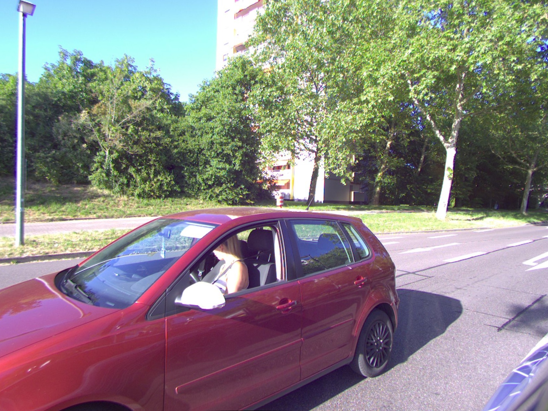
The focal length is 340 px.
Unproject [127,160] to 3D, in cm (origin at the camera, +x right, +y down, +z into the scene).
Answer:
(-854, -250, 1918)

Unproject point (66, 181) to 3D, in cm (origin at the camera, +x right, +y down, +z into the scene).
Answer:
(-1160, -128, 1819)

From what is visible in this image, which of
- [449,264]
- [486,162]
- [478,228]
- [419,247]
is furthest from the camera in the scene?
[486,162]

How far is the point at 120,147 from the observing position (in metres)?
18.7

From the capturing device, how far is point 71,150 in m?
18.6

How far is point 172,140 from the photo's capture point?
21.6m

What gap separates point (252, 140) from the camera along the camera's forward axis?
24115 millimetres

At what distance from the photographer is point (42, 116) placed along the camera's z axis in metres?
19.7

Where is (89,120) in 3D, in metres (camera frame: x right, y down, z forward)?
(-11.15, -4.92, 19.77)

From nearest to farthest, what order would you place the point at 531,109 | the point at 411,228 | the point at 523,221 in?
the point at 411,228 → the point at 531,109 → the point at 523,221

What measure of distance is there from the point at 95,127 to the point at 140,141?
264 cm

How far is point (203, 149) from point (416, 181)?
29.2 metres

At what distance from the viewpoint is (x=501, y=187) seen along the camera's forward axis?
50.6m

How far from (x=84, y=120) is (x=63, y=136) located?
171 cm

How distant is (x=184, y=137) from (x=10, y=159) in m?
9.62

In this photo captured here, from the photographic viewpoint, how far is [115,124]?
63.9ft

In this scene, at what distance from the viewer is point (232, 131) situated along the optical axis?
75.2ft

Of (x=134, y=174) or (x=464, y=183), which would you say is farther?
(x=464, y=183)

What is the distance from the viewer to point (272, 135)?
70.6ft

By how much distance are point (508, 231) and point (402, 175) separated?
22.7 m

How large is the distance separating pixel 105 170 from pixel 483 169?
165 feet

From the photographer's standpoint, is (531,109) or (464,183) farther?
(464,183)

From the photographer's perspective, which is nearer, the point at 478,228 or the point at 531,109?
the point at 478,228
